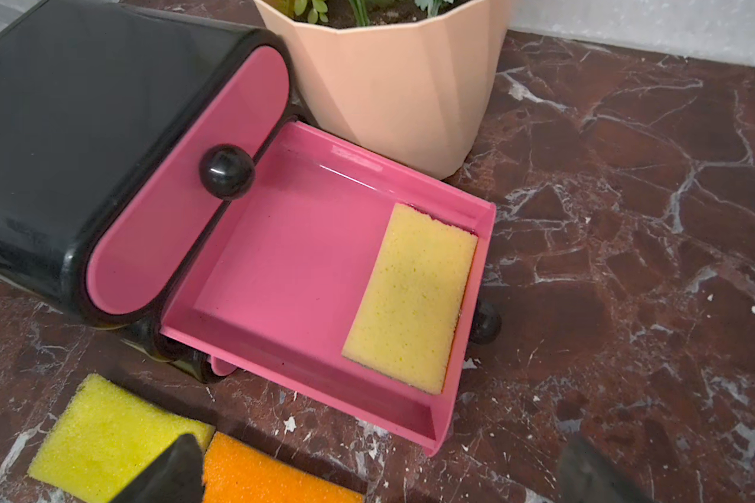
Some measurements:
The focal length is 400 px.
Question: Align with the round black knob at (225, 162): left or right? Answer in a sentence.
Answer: I'd say left.

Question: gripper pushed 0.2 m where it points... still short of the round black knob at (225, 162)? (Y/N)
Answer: N

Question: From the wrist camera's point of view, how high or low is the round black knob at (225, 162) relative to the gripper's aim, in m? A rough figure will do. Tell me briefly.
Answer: A correction of 0.02 m up.

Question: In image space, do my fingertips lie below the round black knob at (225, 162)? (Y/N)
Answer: Y.

